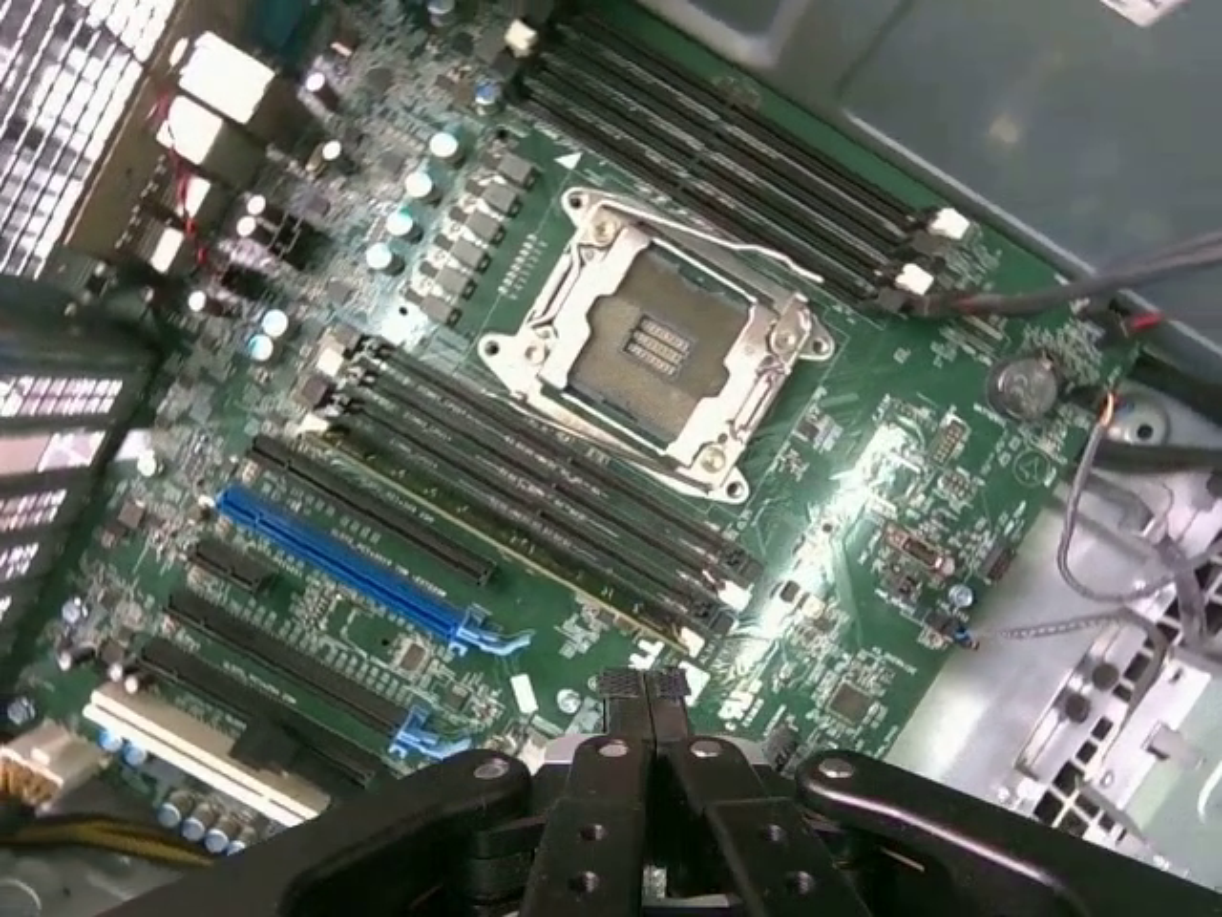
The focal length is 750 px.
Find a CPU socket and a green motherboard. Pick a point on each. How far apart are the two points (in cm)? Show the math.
CPU socket: pixel (655, 348), depth: about 25.1 cm
Green motherboard: pixel (892, 505), depth: about 25.7 cm
Difference across the image: about 9.7 cm
Depth difference = 25.7 - 25.1 = 0.6 cm
Straight-line distance = sqrt(difference across the image^2 + depth difference^2) = sqrt(9.7^2 + 0.6^2) = 9.7 cm
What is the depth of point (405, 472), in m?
0.254
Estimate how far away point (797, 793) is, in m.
0.102
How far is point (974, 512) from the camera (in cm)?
25.8
